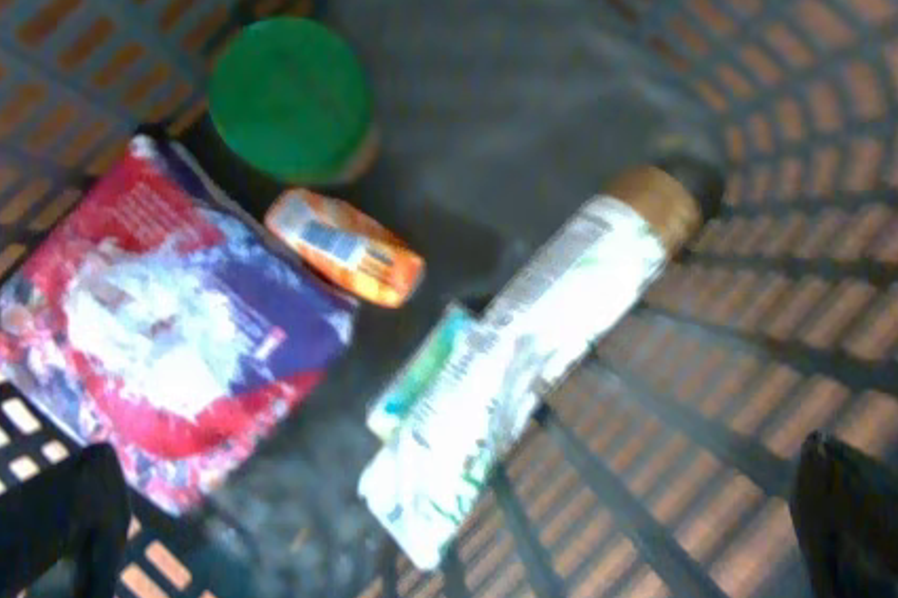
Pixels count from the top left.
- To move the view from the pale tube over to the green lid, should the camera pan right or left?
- left
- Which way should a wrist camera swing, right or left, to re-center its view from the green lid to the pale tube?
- right
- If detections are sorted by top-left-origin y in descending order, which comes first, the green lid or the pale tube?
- the pale tube
